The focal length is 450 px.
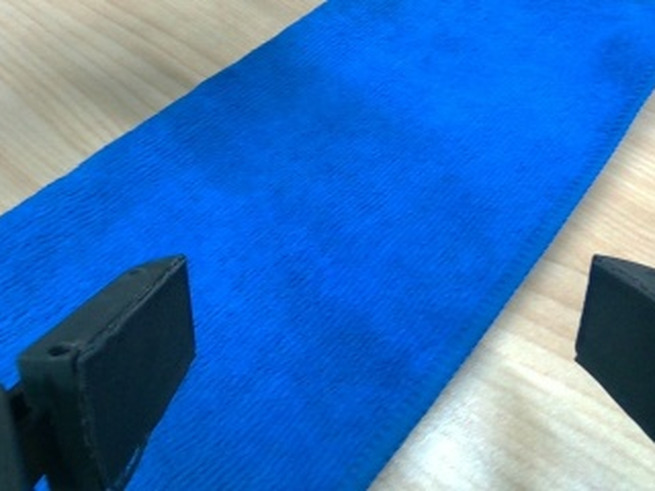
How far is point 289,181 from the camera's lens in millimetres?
164

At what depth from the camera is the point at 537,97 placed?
0.578 ft

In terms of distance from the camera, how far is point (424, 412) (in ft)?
0.392

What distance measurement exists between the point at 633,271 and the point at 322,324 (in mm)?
82

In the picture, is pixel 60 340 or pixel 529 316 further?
pixel 529 316

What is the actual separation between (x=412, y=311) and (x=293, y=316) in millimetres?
36

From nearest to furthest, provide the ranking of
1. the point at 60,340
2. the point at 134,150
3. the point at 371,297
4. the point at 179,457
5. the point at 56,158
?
the point at 60,340
the point at 179,457
the point at 371,297
the point at 134,150
the point at 56,158

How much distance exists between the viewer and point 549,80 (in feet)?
0.592

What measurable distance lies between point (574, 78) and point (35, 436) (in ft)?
0.680

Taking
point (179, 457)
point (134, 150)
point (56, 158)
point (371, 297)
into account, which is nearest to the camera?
point (179, 457)

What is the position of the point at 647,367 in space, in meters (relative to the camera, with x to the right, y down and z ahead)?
(0.055, 0.021, 0.073)

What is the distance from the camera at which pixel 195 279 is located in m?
0.146

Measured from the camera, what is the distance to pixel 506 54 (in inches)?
7.54

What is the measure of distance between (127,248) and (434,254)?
103 millimetres

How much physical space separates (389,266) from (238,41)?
155 mm

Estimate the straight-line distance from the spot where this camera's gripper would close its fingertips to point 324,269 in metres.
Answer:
0.035

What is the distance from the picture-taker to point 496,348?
13.1cm

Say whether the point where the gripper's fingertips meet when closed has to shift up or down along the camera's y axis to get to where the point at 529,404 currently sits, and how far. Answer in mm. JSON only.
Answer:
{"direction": "down", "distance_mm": 38}

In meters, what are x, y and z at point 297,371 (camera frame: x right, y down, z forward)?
(-0.008, 0.036, 0.127)

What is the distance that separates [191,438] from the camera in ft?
0.390

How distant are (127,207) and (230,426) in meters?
0.088

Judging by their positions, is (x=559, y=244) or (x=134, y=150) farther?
(x=134, y=150)

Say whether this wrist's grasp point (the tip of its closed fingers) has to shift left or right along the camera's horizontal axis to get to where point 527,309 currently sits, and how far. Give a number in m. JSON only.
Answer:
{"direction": "right", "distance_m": 0.048}

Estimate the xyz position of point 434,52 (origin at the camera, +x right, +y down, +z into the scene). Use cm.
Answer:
(4.8, -8.6, 19.6)

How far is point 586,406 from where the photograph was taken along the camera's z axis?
11.9 centimetres

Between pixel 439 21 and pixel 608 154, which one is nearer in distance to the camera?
pixel 608 154

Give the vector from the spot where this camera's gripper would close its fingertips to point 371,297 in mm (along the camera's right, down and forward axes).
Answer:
(0, 10, 25)
